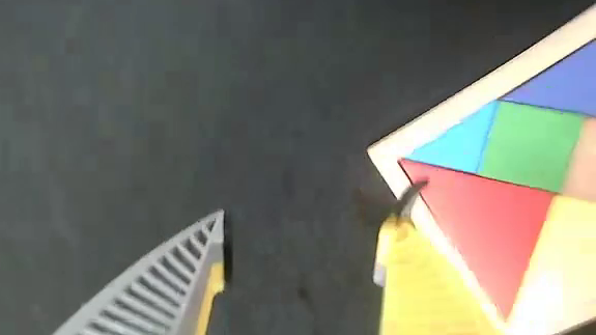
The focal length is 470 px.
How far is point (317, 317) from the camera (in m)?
0.252
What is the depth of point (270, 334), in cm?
26.0
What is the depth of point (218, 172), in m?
0.256
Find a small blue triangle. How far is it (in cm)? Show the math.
Position in the image: (456, 149)
Endpoints: (451, 129), (477, 170)
Size in pixels = √((477 - 451)² + (170 - 129)²) = 49 px
Real size ≈ 2.2 cm
Depth = focal length × real size / size in pixels = 470 × 2.2 / 49 = 21.1 cm
